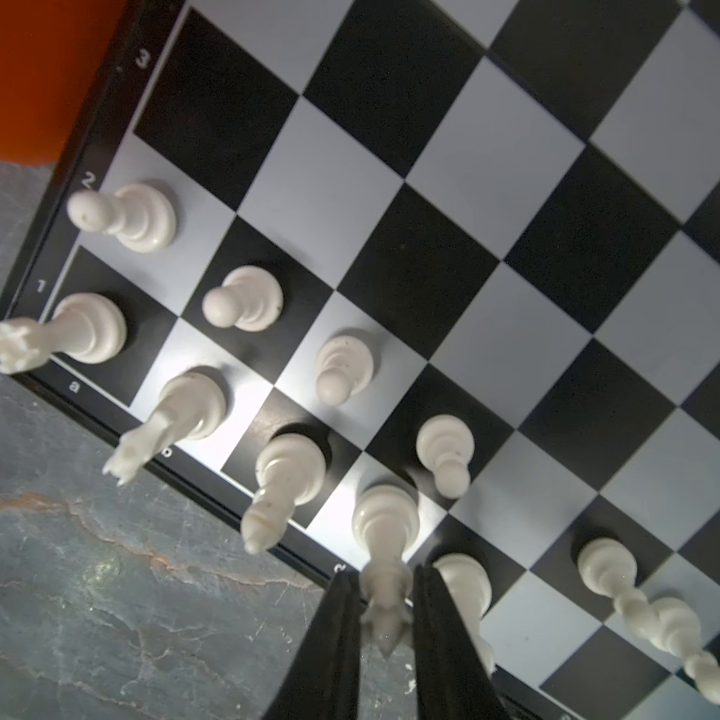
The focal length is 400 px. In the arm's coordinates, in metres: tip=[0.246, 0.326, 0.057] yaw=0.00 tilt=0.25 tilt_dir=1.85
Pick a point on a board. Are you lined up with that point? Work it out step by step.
Board: pixel (569, 249)
Spot straight below the gripper: (380, 589)
Gap right in the image ≈ 0.047 m
Gap up in the image ≈ 0.073 m
Image right, in the arm's axes = (cos(yaw), sin(yaw)) = (cos(0.00), sin(0.00)) = (1.000, 0.000)
Image up, in the arm's axes = (-sin(yaw), cos(yaw)) = (0.000, 1.000)
Move = gap right × image right + gap up × image up = 0.047 × (1.000, 0.000) + 0.073 × (0.000, 1.000) = (0.047, 0.073) m
New position = tip + move = (0.246, 0.326) + (0.047, 0.073) = (0.293, 0.399) m
Length of the move = √(0.047² + 0.073²) = 0.087 m
Lined up (within 0.02 m)? 0.087 ≥ 0.02, so no
